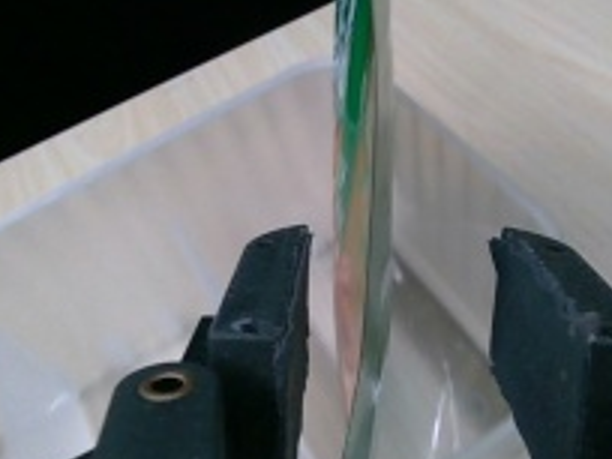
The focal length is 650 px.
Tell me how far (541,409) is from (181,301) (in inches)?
8.80

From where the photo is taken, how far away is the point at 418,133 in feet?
0.76

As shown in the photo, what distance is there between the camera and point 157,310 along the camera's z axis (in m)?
0.29

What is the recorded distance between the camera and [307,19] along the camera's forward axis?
43.1 cm

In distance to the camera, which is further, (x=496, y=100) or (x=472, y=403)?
(x=496, y=100)

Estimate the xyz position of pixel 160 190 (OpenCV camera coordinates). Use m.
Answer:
(-0.056, -0.015, 0.253)

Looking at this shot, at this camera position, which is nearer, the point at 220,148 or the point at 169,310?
the point at 220,148

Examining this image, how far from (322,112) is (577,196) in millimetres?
126

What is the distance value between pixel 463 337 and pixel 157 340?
0.14 m

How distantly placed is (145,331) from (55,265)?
0.184 feet

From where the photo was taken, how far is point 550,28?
1.222 feet

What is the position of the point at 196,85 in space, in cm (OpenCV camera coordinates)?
(-6.9, -9.1, 41.6)

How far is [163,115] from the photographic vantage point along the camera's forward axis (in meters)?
0.40

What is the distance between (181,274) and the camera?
0.921 ft

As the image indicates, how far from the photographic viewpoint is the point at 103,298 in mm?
270

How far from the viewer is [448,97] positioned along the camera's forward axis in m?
0.36

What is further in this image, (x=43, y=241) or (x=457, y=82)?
(x=457, y=82)

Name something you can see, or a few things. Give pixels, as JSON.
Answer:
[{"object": "packet", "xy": [358, 172]}]
